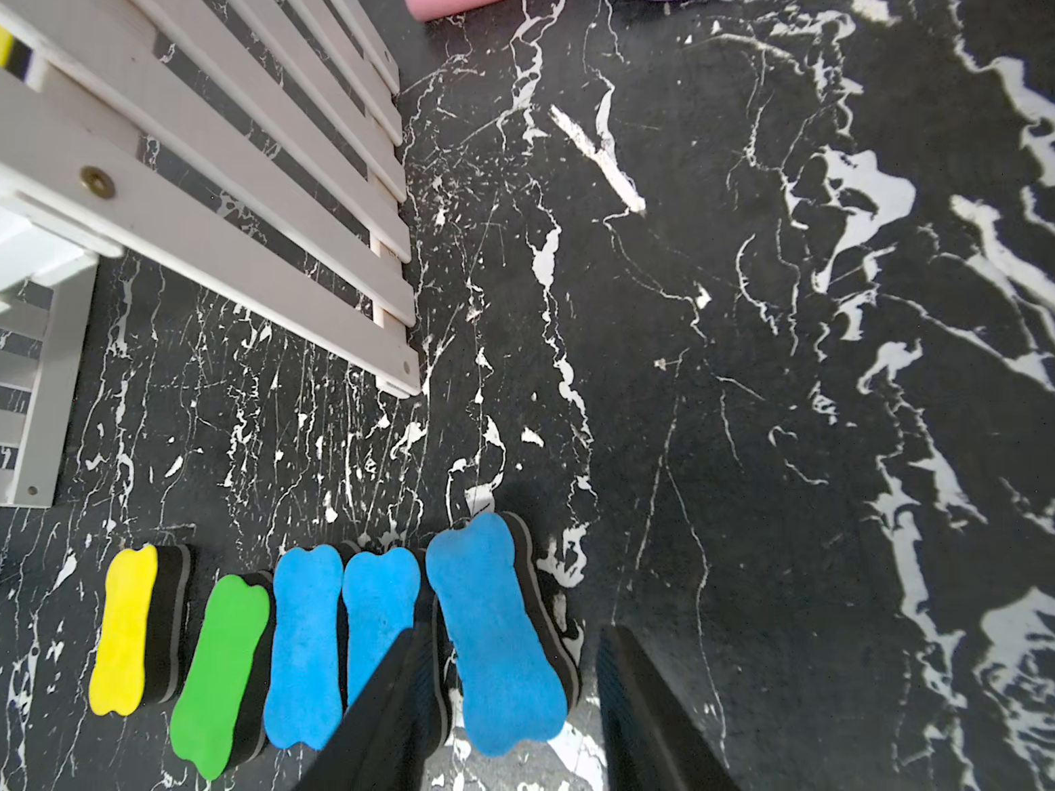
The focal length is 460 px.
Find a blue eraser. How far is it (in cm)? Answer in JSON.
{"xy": [515, 691], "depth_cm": 15.6}
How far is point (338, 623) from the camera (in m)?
0.187
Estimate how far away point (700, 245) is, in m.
0.190
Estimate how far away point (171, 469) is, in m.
0.275
